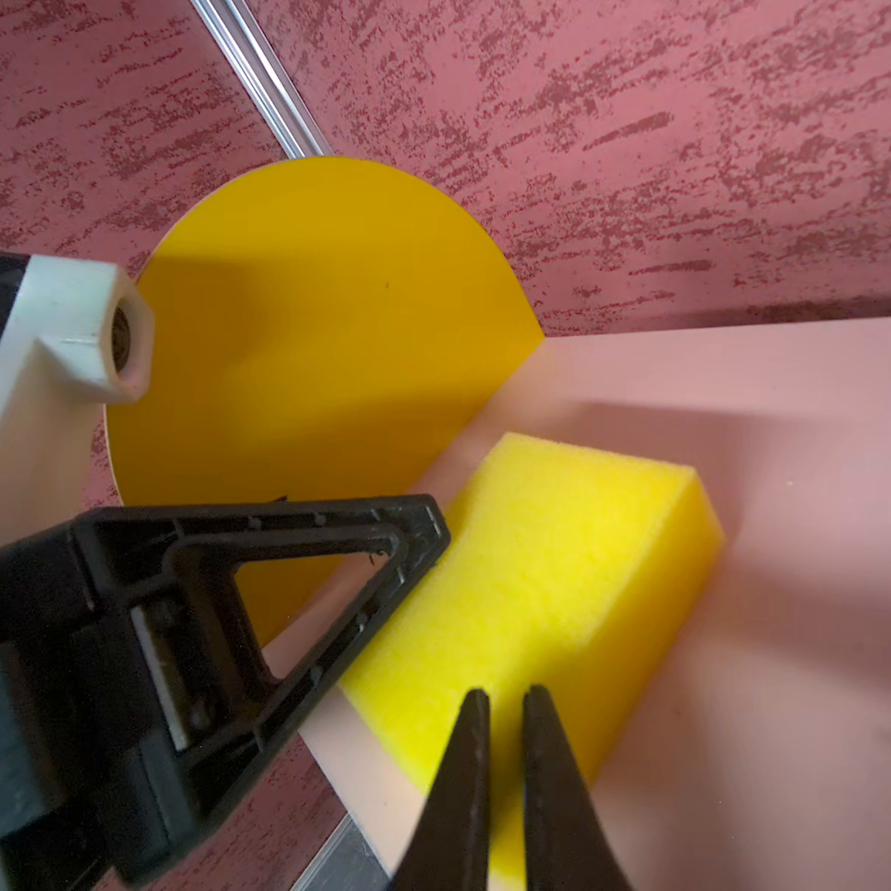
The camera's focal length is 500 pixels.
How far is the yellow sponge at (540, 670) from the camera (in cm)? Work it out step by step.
Physical size ≈ 5.8 cm
Edge pixels: (413, 593), (624, 722)
Size in the image = √((624 - 413)² + (722 - 593)²) = 247 px
Distance from the camera = focal length · physical size / size in the image = 500 · 5.8 / 247 = 11.7 cm
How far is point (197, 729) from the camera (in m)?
0.098
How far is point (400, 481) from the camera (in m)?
0.232
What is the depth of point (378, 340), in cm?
21.9
